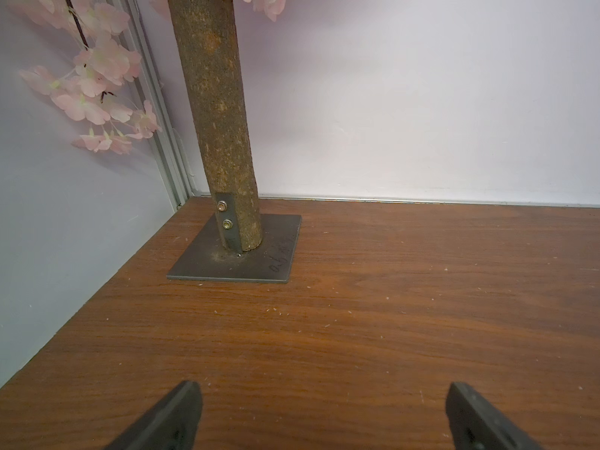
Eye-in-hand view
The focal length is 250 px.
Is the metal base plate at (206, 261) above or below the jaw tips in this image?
above

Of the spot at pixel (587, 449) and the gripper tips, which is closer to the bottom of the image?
the spot at pixel (587, 449)

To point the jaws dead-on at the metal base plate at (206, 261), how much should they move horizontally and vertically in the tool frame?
left by 14.5 centimeters, then down by 7.4 centimeters

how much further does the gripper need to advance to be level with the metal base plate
20.6 centimeters

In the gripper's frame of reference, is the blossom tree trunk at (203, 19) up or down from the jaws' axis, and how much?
up by 14.5 centimeters

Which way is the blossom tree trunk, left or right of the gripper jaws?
left

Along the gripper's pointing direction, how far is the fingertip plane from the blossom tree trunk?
18.9 centimeters

